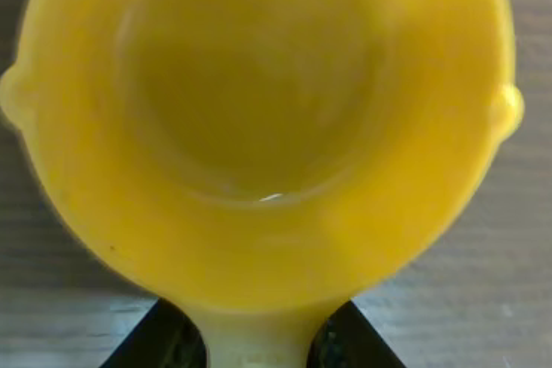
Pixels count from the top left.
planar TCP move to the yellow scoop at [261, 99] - right: 0.00 metres, up: 0.04 metres
